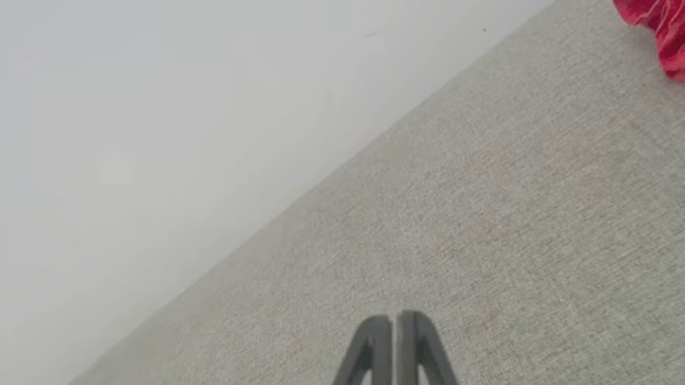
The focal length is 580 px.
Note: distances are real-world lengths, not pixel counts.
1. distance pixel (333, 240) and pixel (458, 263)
About 10.5 centimetres.
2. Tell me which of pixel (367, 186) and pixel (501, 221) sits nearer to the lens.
The closer one is pixel (501, 221).
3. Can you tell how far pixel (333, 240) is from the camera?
33.6 centimetres.
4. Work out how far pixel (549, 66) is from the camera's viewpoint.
About 30.8 centimetres from the camera.
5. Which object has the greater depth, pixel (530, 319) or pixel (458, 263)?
Pixel (458, 263) is more distant.
